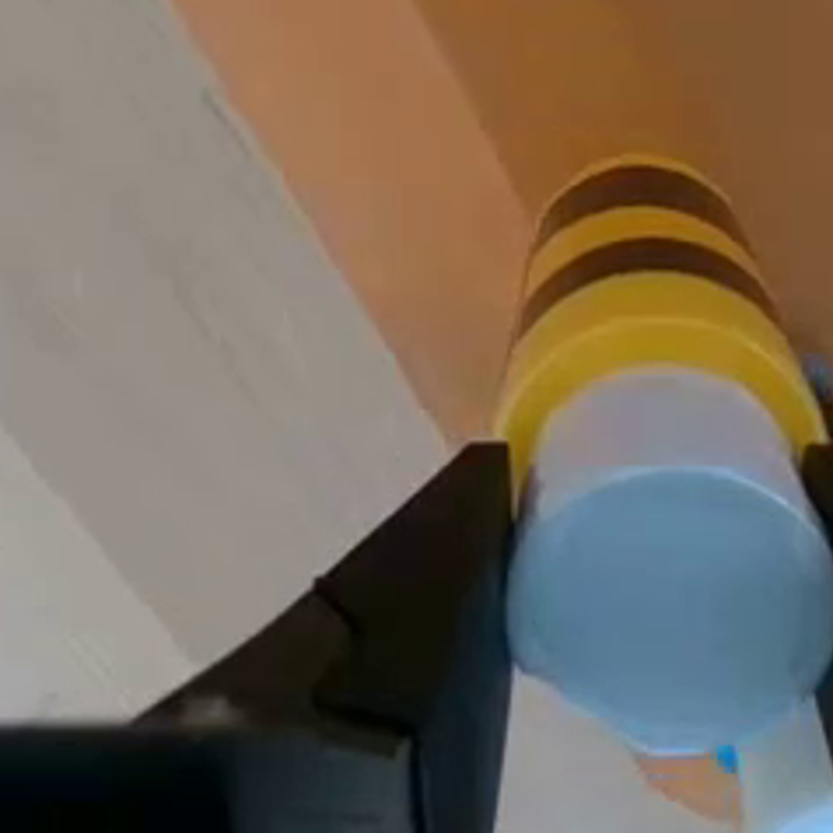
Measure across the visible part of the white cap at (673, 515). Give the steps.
Real span ≈ 3.3 cm
Edge pixels: (673, 369), (673, 754)
Span in the image = 754 - 369 = 385 px
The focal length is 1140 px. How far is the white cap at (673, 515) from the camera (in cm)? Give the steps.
Distance = focal length · real span / span in the image = 1140 · 3.3 / 385 = 9.8 cm
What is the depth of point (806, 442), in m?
0.106
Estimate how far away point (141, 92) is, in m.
0.191
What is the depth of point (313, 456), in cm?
22.0
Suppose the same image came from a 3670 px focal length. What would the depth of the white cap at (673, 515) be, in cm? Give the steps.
Distance = focal length · real span / span in the image = 3670 · 3.3 / 385 = 31.5 cm
